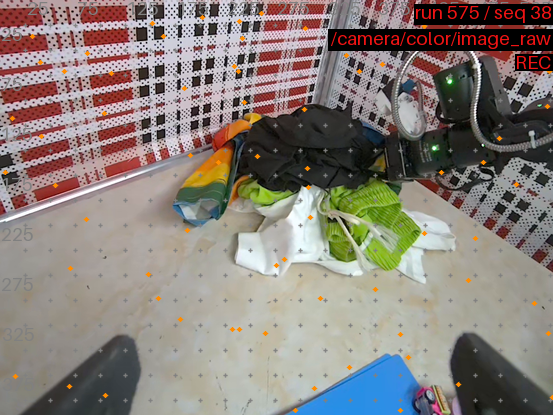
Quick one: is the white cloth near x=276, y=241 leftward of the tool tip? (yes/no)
yes

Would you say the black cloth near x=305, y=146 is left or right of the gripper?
right

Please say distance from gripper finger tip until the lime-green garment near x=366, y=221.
434 mm

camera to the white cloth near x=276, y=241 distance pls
523 mm

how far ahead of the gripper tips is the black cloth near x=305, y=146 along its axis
412 mm

